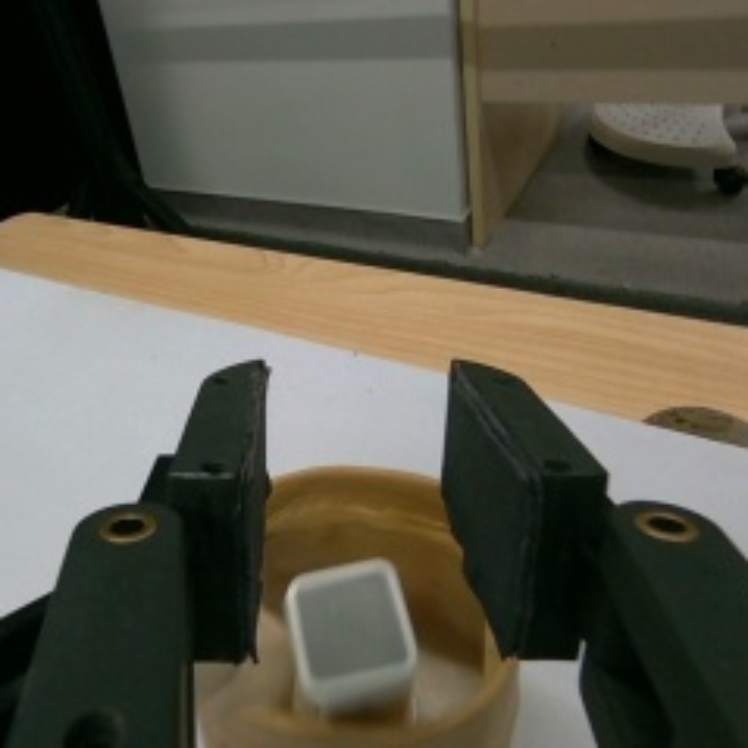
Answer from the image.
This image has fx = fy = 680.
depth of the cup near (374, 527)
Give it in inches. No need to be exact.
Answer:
around 7 in
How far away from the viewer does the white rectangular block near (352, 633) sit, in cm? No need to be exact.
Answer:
around 10 cm
